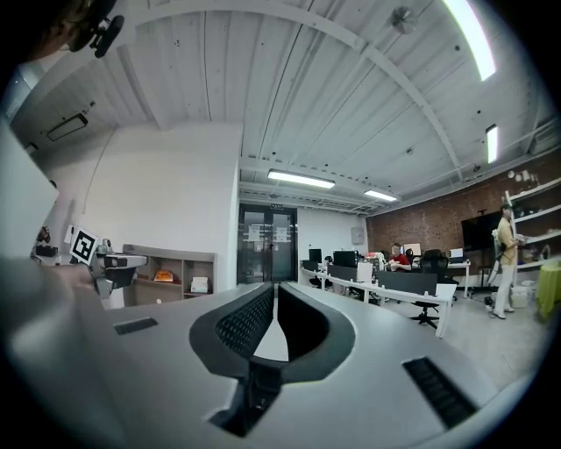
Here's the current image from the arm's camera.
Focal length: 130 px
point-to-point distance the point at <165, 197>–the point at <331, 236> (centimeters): 454
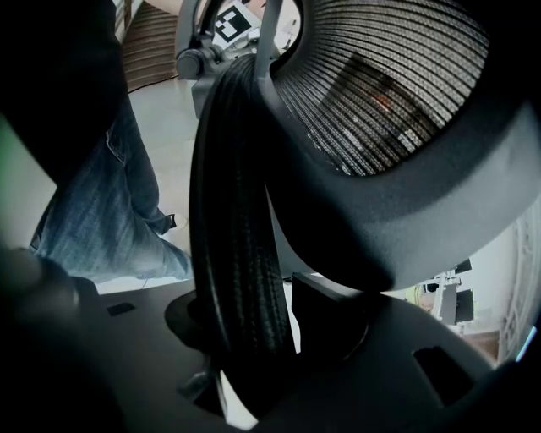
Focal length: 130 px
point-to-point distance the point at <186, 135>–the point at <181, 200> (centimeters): 55
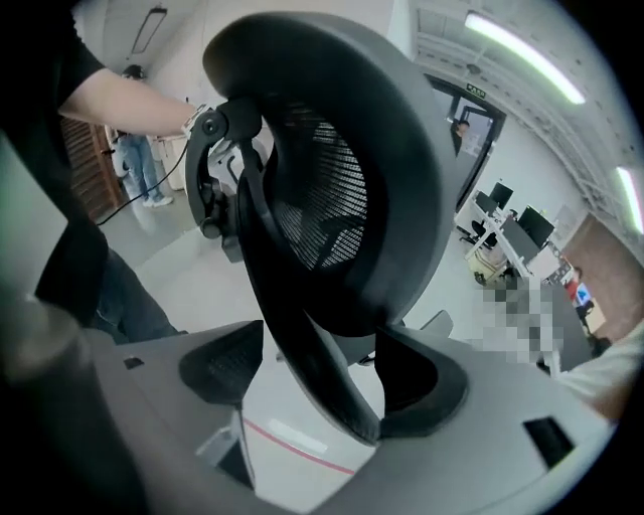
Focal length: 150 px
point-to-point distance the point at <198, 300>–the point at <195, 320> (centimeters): 16
